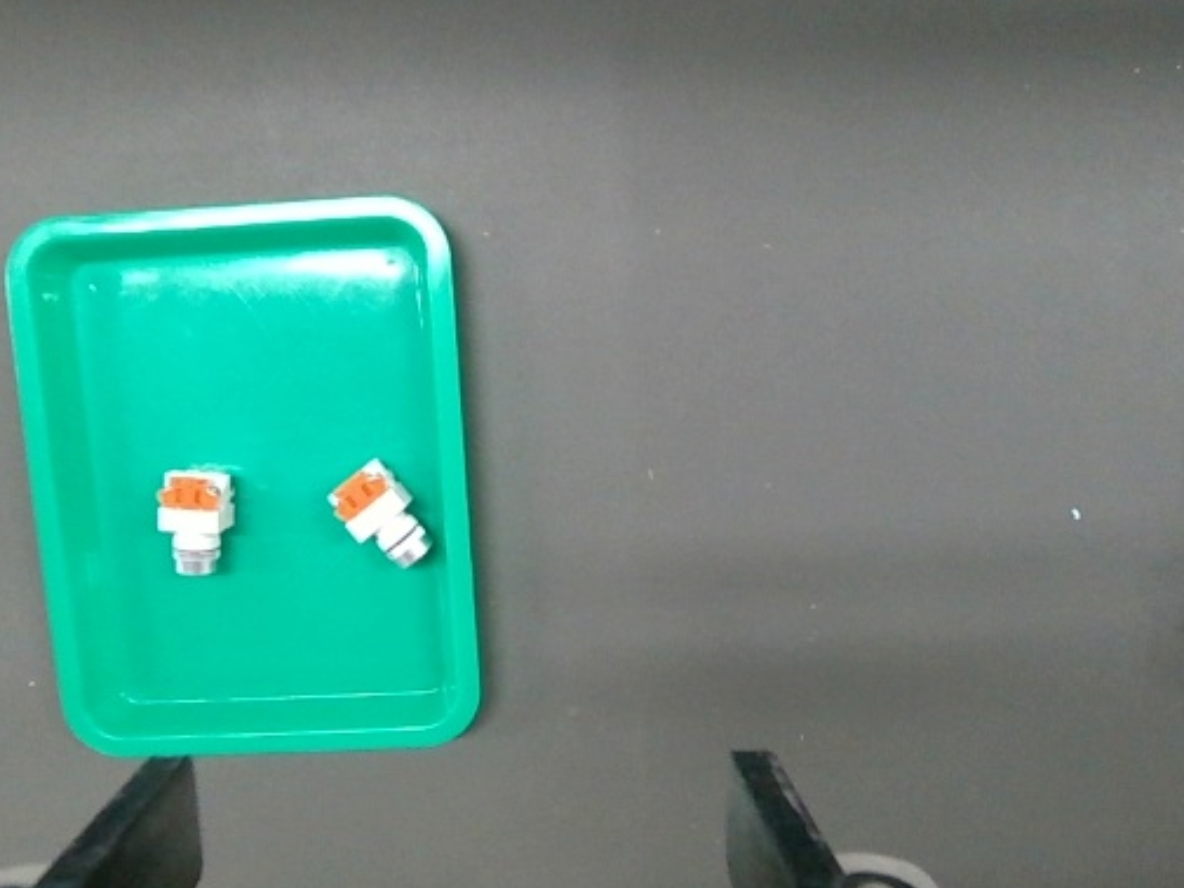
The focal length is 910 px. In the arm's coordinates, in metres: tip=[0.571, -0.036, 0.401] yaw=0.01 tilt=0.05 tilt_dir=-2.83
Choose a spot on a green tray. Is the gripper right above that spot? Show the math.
Green tray: at (268, 344)
Spot straight below the gripper: (540, 502)
Error right in the picture ≈ -0.166 m
Error up in the picture ≈ 0.101 m
Picture right, in the arm's axes = (cos(yaw), sin(yaw)) = (cos(0.01), sin(0.01)) = (1.000, 0.010)
Picture up, in the arm's axes = (-sin(yaw), cos(yaw)) = (-0.010, 1.000)
Move = error right × picture right + error up × picture up = -0.166 × (1.000, 0.010) + 0.101 × (-0.010, 1.000) = (-0.167, 0.099) m
Target = tip + move = (0.571, -0.036) + (-0.167, 0.099) = (0.404, 0.063) m
Length of the move = √((-0.167)² + 0.099²) = 0.194 m
Lined up (within 0.02 m)? 0.194 ≥ 0.02, so no
